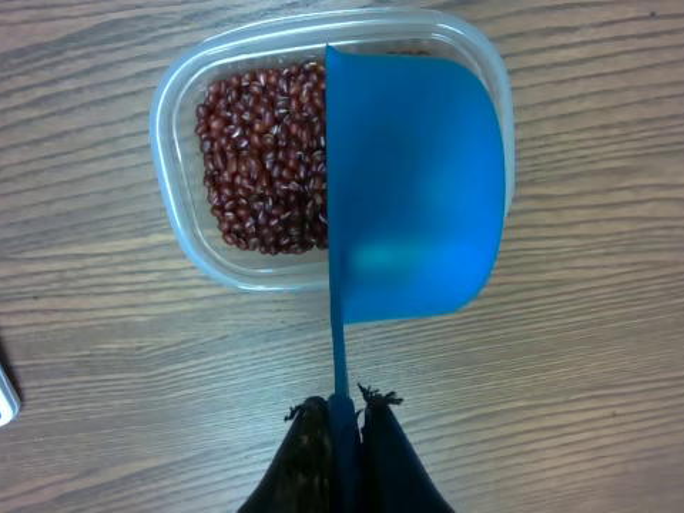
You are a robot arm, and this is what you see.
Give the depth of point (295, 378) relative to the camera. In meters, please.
0.322 meters
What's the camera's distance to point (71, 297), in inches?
11.6 inches
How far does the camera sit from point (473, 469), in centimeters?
35.6 centimeters
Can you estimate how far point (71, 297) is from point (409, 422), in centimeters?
24.4 centimeters
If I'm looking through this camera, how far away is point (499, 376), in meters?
0.331 meters
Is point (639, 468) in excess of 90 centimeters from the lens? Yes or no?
No
